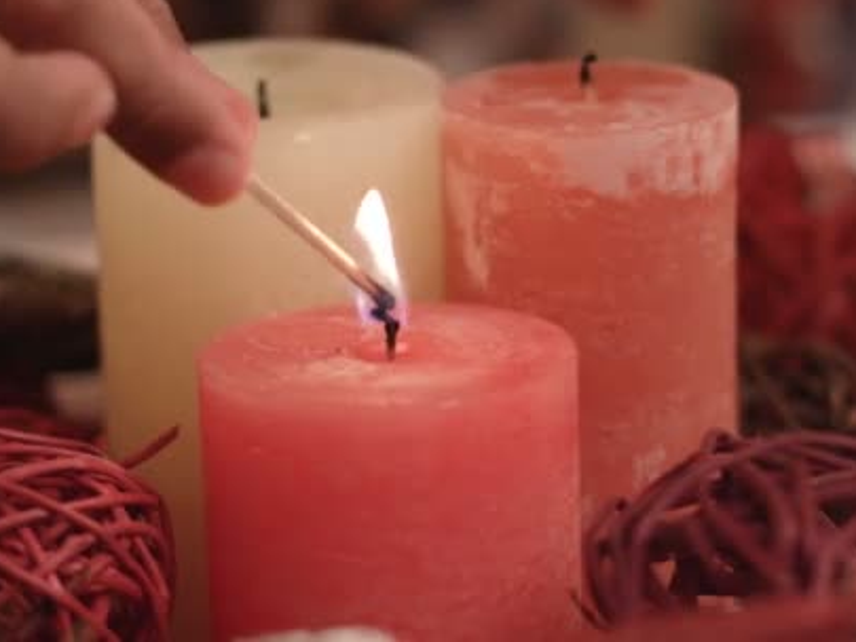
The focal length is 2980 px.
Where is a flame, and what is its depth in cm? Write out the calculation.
Location: (379, 250)
Endpoints: (368, 191), (400, 317)
Span in the image = sqrt((400 - 368)^2 + (317 - 191)^2) = 130 px
True span: about 2.7 cm
Distance = focal length * true span / span in the image = 2980 * 2.7 / 130 = 61.9 cm
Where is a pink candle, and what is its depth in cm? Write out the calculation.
Location: (605, 241)
Endpoints: (546, 64), (677, 457)
Span in the image = sqrt((677 - 546)^2 + (457 - 64)^2) = 414 px
True span: about 9.0 cm
Distance = focal length * true span / span in the image = 2980 * 9.0 / 414 = 64.8 cm
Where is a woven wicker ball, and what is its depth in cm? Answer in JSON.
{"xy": [785, 524], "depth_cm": 52.9}
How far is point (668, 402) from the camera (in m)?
0.652
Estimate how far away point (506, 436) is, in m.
0.579
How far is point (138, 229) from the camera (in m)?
0.668
